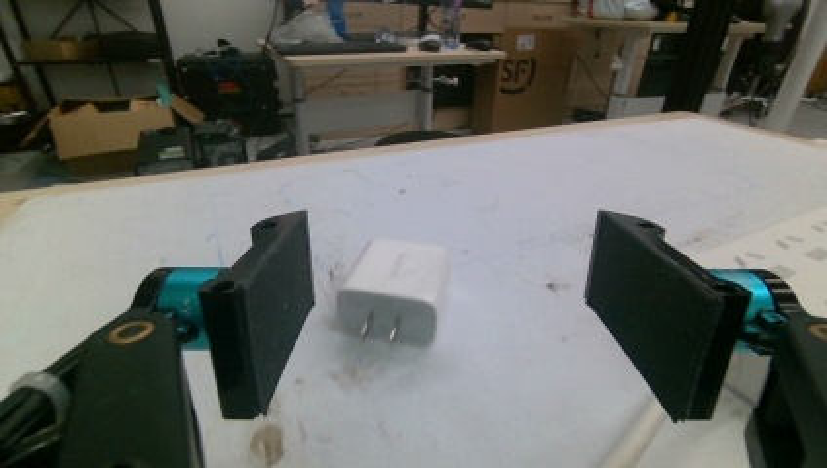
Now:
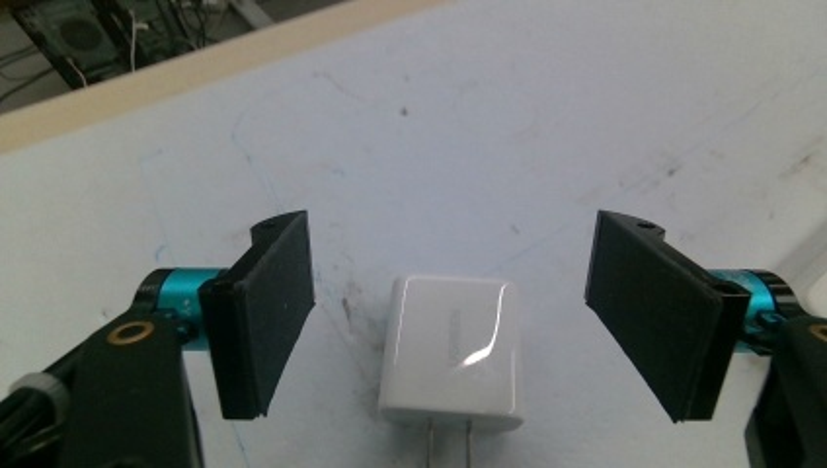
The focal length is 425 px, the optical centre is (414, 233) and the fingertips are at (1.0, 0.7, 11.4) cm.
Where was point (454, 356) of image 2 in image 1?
[394, 273]
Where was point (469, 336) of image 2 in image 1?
[407, 265]
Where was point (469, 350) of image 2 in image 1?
[405, 271]
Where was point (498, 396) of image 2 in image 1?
[418, 292]
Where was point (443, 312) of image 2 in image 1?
[393, 254]
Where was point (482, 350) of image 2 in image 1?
[414, 272]
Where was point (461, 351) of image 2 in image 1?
[399, 272]
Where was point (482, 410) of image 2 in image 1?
[406, 297]
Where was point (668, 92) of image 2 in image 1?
[598, 199]
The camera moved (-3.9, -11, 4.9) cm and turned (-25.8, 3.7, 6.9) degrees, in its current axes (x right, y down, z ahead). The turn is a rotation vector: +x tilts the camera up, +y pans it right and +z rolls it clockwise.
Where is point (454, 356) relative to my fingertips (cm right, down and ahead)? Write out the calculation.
In image 1: (394, 273)
Lens distortion: small
Without the rotation = (394, 273) rotated by (25.8, -3.7, -6.9) degrees = (357, 79)
Parallax in y = 79 − 356 = -277 px
Pixels from centre = 79 − 233 = -154 px
Depth = (focal length × move down − pixels from centre × move ahead) / parallax = (425 × (-11) − (-154) × 4.9) / (-277) = (-4675 − (-754.6)) / (-277) = -3920.4 / (-277) = 14.2 cm
Right of the camera = (x − centre x) × depth / focal length = (454 − 414) × 14.2 / 425 = 1.3 cm
Down from the camera = (y − centre y) × depth / focal length = (356 − 233) × 14.2 / 425 = 4.1 cm
Offset = (right, down, depth) − fingertips = (1.3, 4.1, 14.2) − (1.0, 0.7, 11.4) = (0.3, 3.4, 2.8) cm
Between the fingers? no
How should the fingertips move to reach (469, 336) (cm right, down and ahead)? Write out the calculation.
In image 1: (407, 265)
Lens distortion: small
Without the rotation = (407, 265) rotated by (25.8, -3.7, -6.9) degrees = (369, 68)
Parallax in y = 68 − 336 = -268 px
Pixels from centre = 68 − 233 = -165 px
Depth = (focal length × move down − pixels from centre × move ahead) / parallax = (425 × (-11) − (-165) × 4.9) / (-268) = (-4675 − (-808.5)) / (-268) = -3866.5 / (-268) = 14.4 cm
Right of the camera = (x − centre x) × depth / focal length = (469 − 414) × 14.4 / 425 = 1.9 cm
Down from the camera = (y − centre y) × depth / focal length = (336 − 233) × 14.4 / 425 = 3.5 cm
Offset = (right, down, depth) − fingertips = (1.9, 3.5, 14.4) − (1.0, 0.7, 11.4) = (0.9, 2.8, 3.0) cm
Between the fingers? no
